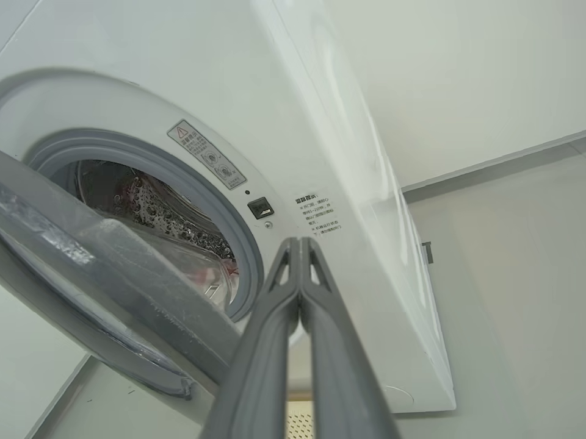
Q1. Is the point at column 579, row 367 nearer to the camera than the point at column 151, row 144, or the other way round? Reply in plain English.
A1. Measured from the camera, the closer of the point at column 151, row 144 and the point at column 579, row 367 is the point at column 151, row 144.

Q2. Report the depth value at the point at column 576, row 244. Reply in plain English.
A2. The point at column 576, row 244 lies at roughly 56.5 cm from the camera.

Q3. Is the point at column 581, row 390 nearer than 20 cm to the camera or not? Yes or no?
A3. no

